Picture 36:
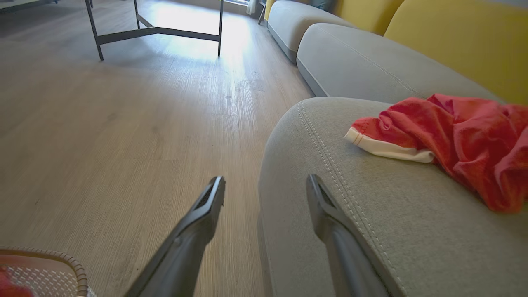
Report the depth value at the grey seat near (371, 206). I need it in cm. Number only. 18.6
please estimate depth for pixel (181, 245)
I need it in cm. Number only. 7.1
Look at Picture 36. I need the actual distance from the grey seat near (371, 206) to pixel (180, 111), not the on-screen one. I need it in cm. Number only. 82.4
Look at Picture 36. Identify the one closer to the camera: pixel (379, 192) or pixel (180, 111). pixel (379, 192)
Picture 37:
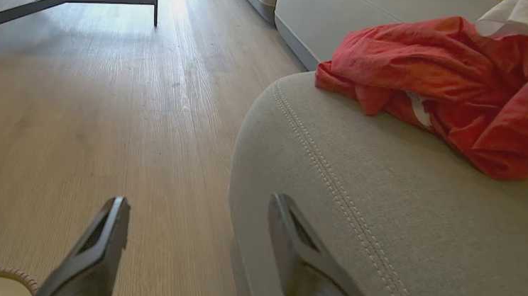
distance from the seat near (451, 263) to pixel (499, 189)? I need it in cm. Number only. 9.6
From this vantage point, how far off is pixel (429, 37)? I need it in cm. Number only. 35.1
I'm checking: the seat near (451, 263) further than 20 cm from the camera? yes
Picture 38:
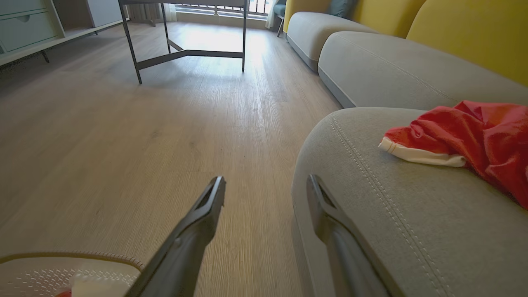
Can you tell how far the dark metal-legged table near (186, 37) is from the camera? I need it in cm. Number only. 221.8
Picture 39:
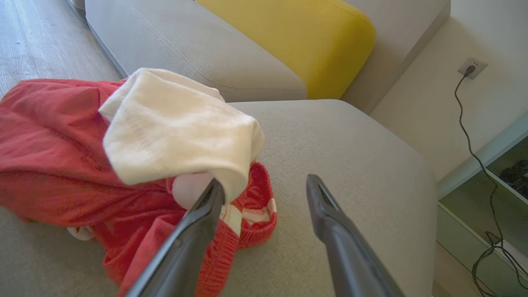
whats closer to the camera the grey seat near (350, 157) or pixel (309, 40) grey seat near (350, 157)
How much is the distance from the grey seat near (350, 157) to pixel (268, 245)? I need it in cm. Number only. 27.7
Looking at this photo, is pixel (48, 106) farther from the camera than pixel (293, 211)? no
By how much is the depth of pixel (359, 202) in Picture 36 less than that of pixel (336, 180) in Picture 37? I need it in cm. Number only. 14.3
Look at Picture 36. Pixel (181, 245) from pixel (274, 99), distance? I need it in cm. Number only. 105.8
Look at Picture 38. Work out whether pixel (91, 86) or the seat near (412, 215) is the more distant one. pixel (91, 86)
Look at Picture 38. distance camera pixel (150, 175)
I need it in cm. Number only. 66.5
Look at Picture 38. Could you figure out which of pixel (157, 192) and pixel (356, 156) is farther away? pixel (157, 192)
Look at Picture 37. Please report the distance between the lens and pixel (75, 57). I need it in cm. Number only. 119.4
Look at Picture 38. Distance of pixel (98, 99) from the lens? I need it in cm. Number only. 103.6
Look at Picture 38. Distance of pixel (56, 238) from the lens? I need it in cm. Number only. 47.9
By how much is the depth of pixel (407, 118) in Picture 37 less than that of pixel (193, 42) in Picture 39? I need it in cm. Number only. 21.5
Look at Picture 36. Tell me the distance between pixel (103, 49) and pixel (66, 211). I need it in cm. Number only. 114.6
